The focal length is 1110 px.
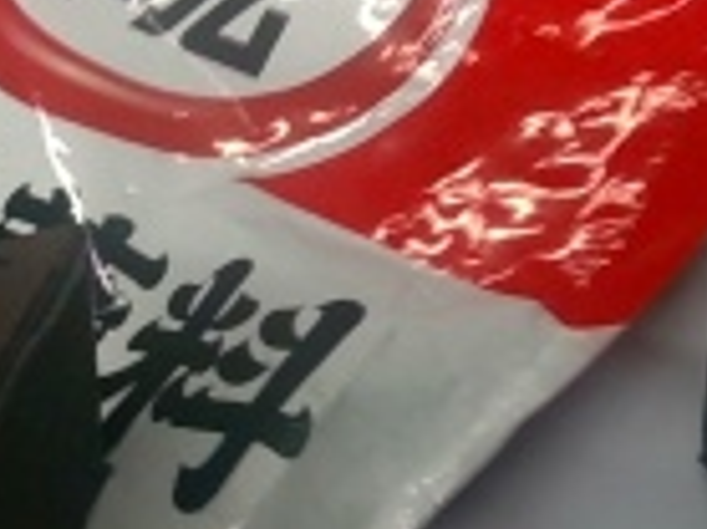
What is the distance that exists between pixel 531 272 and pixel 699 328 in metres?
0.015

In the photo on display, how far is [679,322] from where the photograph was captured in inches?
3.90

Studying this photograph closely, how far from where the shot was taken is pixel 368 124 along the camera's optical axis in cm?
11.6

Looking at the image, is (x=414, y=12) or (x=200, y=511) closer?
(x=200, y=511)

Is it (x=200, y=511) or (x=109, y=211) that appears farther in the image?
(x=109, y=211)

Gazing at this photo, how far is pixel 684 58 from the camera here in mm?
108

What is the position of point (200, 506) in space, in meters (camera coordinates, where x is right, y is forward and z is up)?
(-0.013, 0.094, -0.020)

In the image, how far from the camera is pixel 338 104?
4.68 inches

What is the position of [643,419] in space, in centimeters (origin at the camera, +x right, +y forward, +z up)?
(2.9, 11.3, -1.5)

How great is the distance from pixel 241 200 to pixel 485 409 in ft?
0.117

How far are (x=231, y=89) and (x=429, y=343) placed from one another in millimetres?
42

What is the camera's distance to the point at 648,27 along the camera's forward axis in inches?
4.37

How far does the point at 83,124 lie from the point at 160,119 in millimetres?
10

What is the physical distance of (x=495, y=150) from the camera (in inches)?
4.33

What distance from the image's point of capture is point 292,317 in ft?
0.338

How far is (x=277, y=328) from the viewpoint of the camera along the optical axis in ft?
0.336

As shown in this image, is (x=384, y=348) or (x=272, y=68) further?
(x=272, y=68)

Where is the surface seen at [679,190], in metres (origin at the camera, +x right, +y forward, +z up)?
(0.029, 0.101, 0.007)

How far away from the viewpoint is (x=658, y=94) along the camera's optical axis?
0.107m

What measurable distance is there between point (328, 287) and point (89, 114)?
0.136 feet
